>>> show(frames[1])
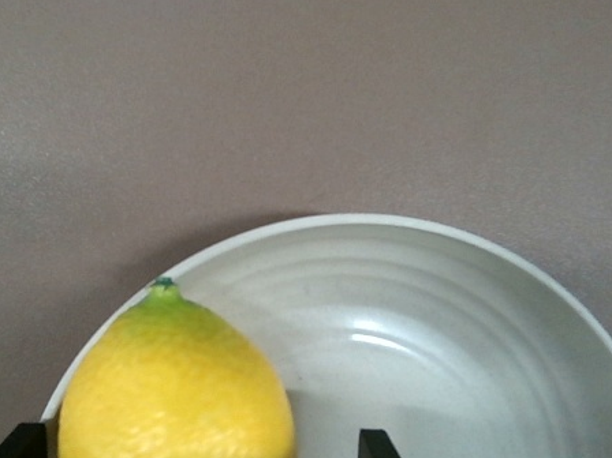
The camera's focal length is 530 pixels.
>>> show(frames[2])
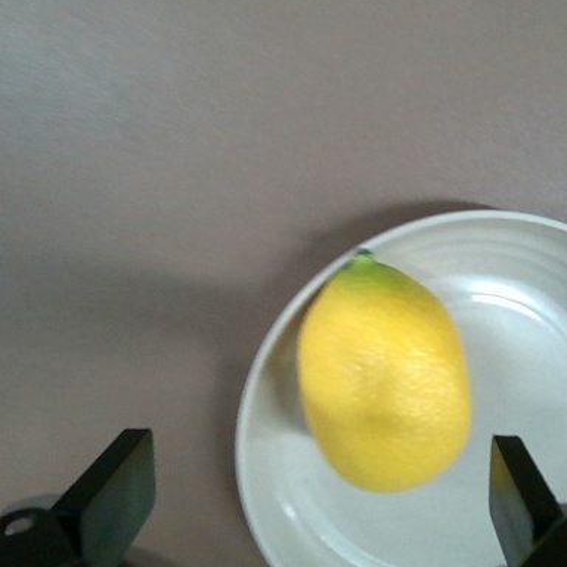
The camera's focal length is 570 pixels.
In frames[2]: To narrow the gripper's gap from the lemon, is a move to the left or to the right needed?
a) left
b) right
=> b) right
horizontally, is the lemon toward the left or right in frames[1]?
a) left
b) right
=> a) left
